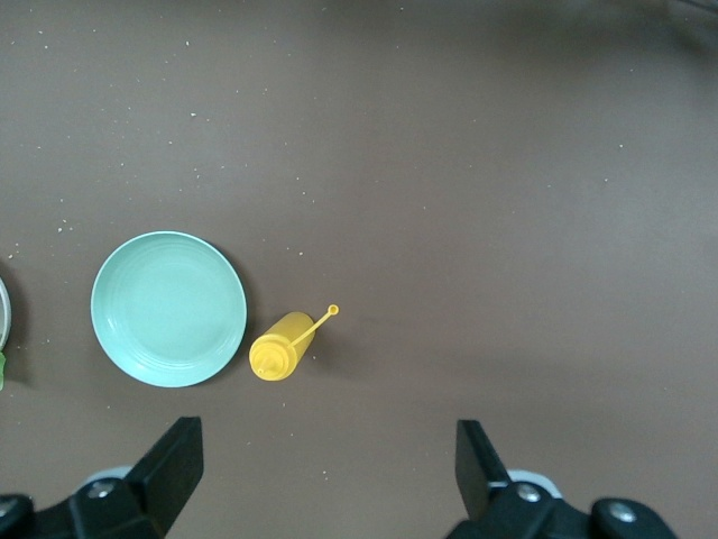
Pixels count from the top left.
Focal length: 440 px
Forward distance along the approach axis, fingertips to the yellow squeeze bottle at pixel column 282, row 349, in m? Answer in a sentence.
The approach-axis offset between the TCP and the yellow squeeze bottle at pixel column 282, row 349 is 0.249 metres.
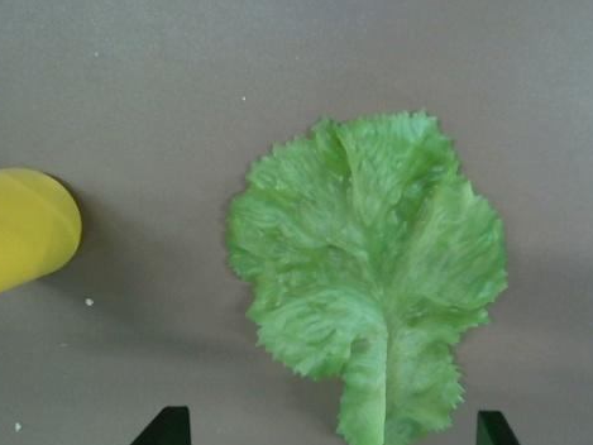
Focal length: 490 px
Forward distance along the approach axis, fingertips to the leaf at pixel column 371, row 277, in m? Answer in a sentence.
The approach-axis offset between the TCP and the leaf at pixel column 371, row 277 is 0.056 metres.
